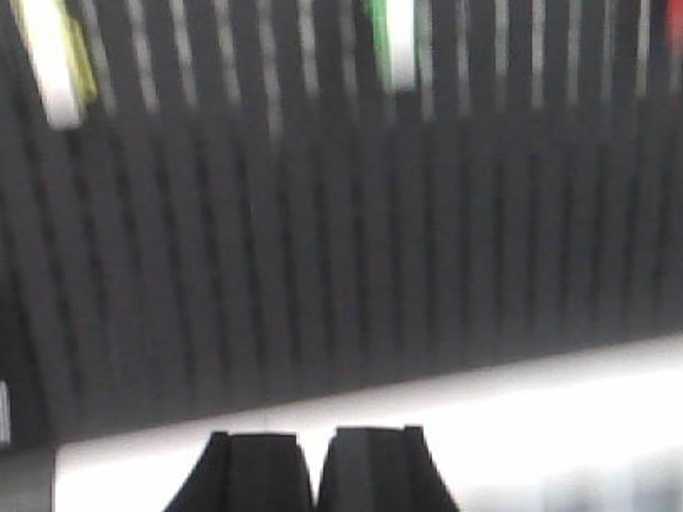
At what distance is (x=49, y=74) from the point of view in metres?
0.304

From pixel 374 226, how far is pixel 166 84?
0.107 meters

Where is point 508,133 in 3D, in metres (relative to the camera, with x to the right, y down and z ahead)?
(0.072, -0.053, 0.365)

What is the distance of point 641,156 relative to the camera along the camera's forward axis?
0.383m

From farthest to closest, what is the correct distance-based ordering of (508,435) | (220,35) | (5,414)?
(508,435)
(5,414)
(220,35)

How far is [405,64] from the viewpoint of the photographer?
1.131 ft

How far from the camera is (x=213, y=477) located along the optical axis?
0.321 feet

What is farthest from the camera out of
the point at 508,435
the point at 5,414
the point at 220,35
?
the point at 508,435

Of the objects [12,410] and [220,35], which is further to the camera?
[12,410]

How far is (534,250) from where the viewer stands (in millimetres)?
388

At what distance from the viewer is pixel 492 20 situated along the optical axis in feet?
1.139

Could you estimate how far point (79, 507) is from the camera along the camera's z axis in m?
0.350

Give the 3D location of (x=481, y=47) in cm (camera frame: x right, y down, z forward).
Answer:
(5.8, -8.7, 34.9)

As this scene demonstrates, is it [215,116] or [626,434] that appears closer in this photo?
[215,116]

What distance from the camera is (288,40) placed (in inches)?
13.06

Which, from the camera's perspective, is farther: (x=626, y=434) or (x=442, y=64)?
(x=626, y=434)

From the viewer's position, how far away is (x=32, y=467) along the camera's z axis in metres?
0.352

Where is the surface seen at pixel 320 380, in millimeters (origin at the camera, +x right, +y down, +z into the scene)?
(-10, 59, 386)

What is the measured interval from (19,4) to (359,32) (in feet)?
0.424

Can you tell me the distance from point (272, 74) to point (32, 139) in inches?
3.83

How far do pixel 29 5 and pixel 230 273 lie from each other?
13.2 centimetres

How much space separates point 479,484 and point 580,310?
3.81 inches

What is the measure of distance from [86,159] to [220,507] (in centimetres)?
26.1
